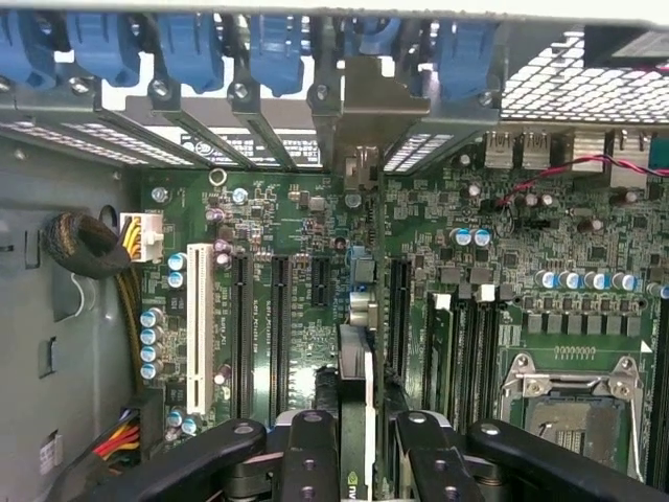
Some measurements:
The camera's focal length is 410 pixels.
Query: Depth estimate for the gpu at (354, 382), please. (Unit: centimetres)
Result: Looks like 12.9 centimetres.
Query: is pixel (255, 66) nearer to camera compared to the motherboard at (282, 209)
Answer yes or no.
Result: yes
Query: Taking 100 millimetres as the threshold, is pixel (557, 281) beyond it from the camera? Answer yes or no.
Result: yes
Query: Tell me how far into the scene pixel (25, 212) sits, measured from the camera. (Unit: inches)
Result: Pixel (25, 212) sits about 5.7 inches away.
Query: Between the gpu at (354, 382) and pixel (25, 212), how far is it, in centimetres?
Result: Best guess: 12.9 centimetres.
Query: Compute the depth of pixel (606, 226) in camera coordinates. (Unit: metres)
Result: I'd estimate 0.213 metres.
